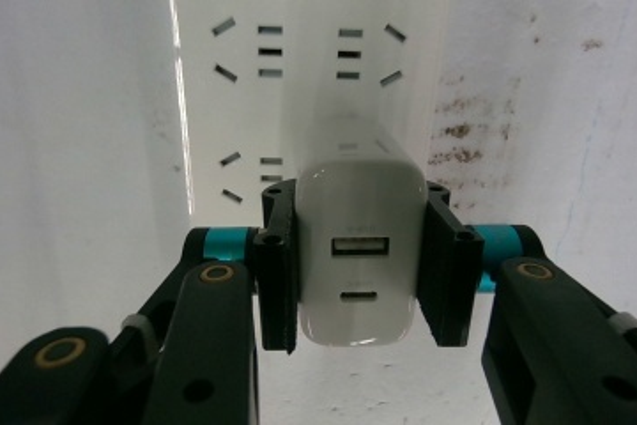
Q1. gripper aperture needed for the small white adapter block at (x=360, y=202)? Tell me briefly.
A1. 31 mm

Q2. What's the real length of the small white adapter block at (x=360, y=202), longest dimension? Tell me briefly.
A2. Best guess, 71 mm.

